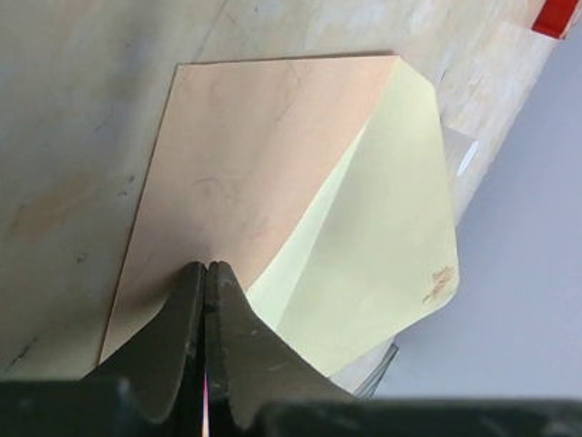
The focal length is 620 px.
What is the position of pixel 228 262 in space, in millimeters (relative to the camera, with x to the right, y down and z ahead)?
(-17, 12, 163)

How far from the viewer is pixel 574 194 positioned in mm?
669

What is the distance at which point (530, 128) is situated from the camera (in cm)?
67.6

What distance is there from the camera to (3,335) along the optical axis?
9.7 centimetres

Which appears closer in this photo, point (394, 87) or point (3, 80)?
point (3, 80)

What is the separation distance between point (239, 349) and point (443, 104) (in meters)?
0.237

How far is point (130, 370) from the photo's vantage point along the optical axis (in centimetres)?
8.5

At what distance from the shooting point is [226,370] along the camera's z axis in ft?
0.287

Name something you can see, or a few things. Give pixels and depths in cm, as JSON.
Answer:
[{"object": "envelope", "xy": [261, 154], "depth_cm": 15.0}]

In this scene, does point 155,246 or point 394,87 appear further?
point 394,87

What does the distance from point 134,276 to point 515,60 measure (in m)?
0.382

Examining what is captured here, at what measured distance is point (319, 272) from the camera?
23.5 centimetres

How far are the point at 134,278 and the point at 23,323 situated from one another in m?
0.029

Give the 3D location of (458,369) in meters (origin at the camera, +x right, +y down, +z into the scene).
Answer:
(0.188, 0.172, 0.740)

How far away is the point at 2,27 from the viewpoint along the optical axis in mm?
68

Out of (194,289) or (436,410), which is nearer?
(436,410)

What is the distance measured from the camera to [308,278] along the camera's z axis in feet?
0.764

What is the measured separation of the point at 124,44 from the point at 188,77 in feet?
0.065
